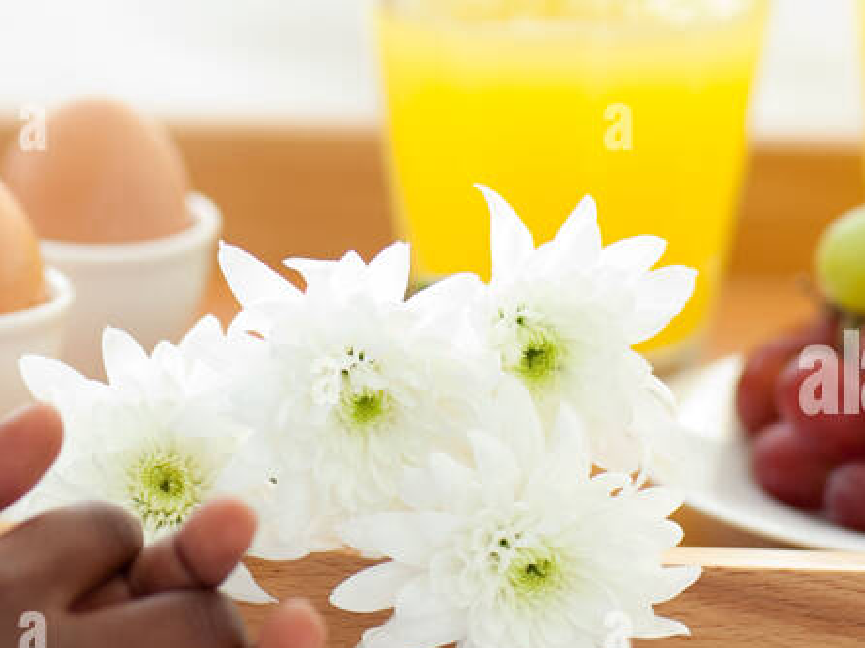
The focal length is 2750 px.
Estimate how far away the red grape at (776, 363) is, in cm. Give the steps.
Endpoints: (828, 316), (743, 432)
True size ≈ 4.1 cm
Apparent size = √((828 - 743)² + (432 - 316)²) = 144 px
Distance = focal length · true size / apparent size = 2750 · 4.1 / 144 = 78.3 cm
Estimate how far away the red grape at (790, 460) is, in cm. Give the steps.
Endpoints: (787, 420), (788, 506)
True size ≈ 2.3 cm
Apparent size = √((788 - 787)² + (506 - 420)²) = 86 px
Distance = focal length · true size / apparent size = 2750 · 2.3 / 86 = 73.5 cm
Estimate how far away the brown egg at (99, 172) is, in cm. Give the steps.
Endpoints: (5, 173), (187, 172)
True size ≈ 5.6 cm
Apparent size = √((187 - 5)² + (173 - 172)²) = 182 px
Distance = focal length · true size / apparent size = 2750 · 5.6 / 182 = 84.6 cm
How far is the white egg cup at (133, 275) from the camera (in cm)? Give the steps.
Endpoints: (51, 269), (218, 212)
True size ≈ 5.5 cm
Apparent size = √((218 - 51)² + (269 - 212)²) = 176 px
Distance = focal length · true size / apparent size = 2750 · 5.5 / 176 = 85.9 cm
